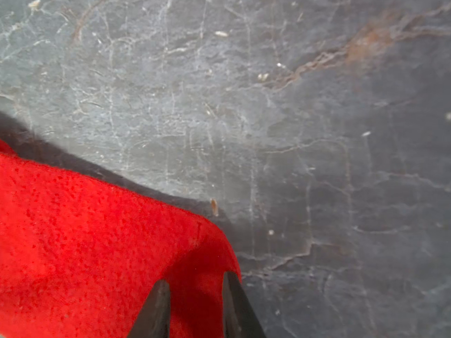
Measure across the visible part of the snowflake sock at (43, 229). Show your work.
True size ≈ 8.0 cm
Endpoints: (1, 333), (68, 170)
Size in the image = √((68 - 1)² + (333 - 170)²) = 176 px
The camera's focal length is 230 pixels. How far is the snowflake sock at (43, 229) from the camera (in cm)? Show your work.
Distance from the camera = focal length · true size / size in the image = 230 · 8.0 / 176 = 10.5 cm
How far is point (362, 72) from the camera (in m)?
0.087
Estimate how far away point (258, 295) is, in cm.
9.7
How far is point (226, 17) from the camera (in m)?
0.098
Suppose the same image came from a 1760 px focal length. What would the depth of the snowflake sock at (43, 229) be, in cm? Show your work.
Distance from the camera = focal length · true size / size in the image = 1760 · 8.0 / 176 = 80.0 cm
